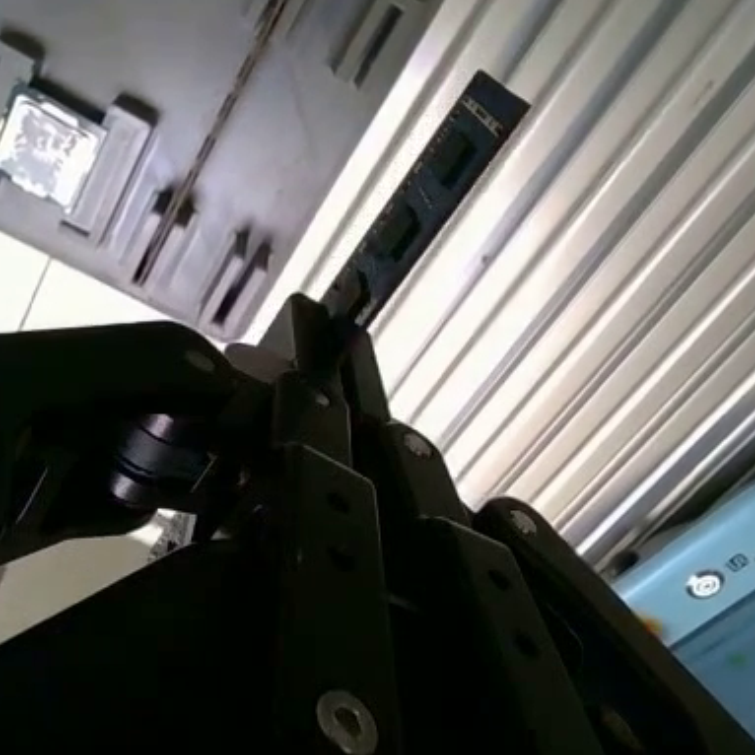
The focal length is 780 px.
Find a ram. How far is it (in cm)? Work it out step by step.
Location: (432, 196)
Endpoints: (340, 316), (503, 89)
Size in pixels = sqrt((503 - 340)^2 + (316 - 89)^2) = 279 px
True size: about 4.9 cm
Depth = focal length * true size / size in pixels = 780 * 4.9 / 279 = 13.7 cm
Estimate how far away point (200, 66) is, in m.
0.290
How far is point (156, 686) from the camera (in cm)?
6.9
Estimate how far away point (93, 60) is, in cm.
29.0
